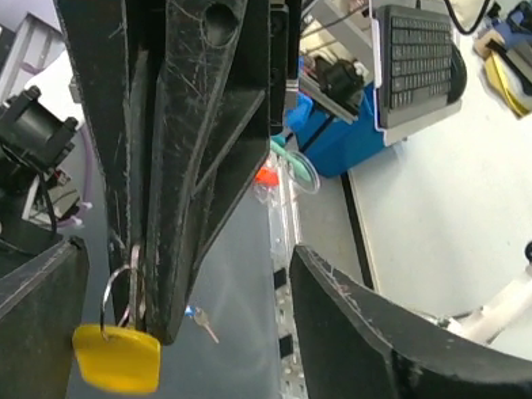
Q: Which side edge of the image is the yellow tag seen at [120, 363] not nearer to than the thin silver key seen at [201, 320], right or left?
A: Right.
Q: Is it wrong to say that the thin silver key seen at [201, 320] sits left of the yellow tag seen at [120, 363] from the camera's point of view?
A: Yes.
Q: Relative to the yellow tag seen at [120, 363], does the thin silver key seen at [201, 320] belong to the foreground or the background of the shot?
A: The background.
